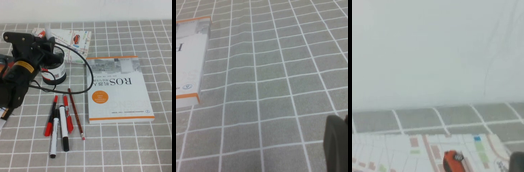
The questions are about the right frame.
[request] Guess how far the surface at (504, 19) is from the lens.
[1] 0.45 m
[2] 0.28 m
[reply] 1
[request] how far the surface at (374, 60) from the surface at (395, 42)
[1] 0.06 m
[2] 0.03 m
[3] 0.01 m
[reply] 2
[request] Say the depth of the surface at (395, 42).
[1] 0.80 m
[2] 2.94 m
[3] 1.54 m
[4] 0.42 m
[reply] 4
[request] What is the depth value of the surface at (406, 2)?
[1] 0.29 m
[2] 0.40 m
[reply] 2
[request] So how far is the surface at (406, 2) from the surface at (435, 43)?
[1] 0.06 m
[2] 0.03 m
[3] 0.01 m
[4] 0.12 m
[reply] 1
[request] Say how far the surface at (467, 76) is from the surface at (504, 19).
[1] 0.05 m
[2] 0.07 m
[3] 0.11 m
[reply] 2
